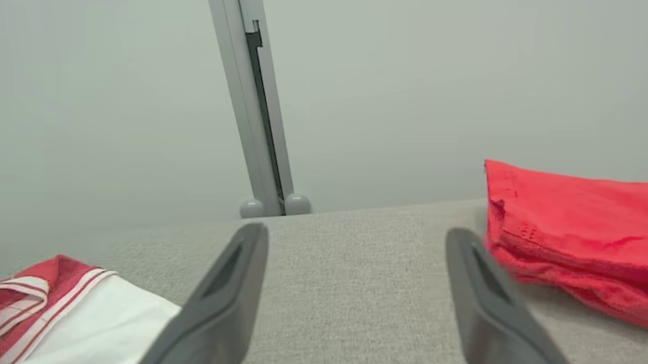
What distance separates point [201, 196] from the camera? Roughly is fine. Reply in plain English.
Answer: The camera is 71 centimeters from point [201, 196].
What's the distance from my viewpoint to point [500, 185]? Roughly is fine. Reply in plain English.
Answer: The depth is 31 centimeters.
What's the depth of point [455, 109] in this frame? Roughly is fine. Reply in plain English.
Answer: Around 63 centimeters.
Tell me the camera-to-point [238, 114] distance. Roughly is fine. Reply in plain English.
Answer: Its depth is about 66 centimeters.
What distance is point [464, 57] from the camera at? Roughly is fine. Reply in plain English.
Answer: Around 60 centimeters.
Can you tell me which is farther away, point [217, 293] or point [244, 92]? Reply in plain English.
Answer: Probably point [244, 92].
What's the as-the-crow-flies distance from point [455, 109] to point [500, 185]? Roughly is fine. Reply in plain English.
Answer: approx 35 centimeters
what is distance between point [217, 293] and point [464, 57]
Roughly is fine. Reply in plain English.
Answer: I get 59 centimeters.
